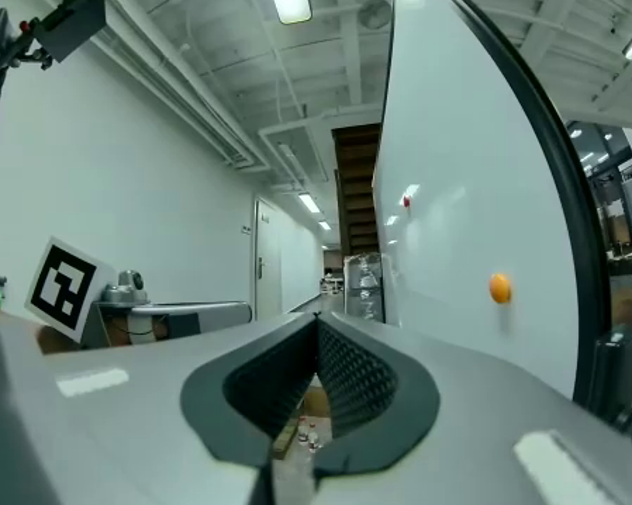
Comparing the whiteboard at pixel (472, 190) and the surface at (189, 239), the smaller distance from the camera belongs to the whiteboard at pixel (472, 190).
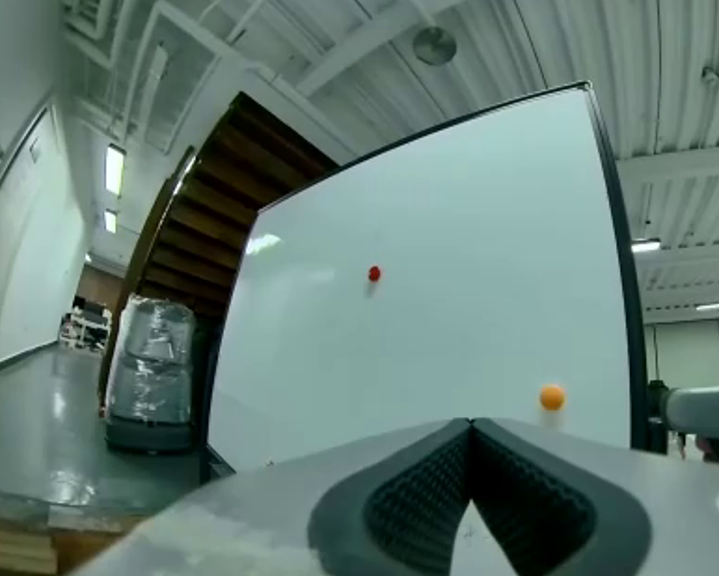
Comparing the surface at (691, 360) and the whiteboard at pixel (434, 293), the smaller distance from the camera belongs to the whiteboard at pixel (434, 293).
